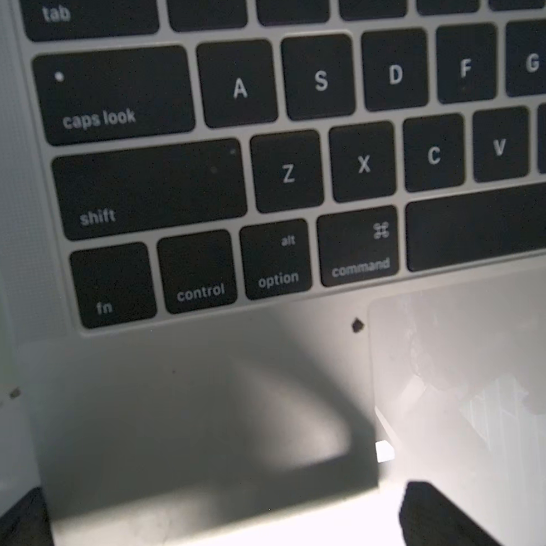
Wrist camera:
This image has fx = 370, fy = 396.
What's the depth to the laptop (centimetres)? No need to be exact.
9 centimeters

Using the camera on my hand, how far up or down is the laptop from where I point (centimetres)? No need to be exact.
7 centimeters up

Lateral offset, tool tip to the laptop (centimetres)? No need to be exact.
4 centimeters right

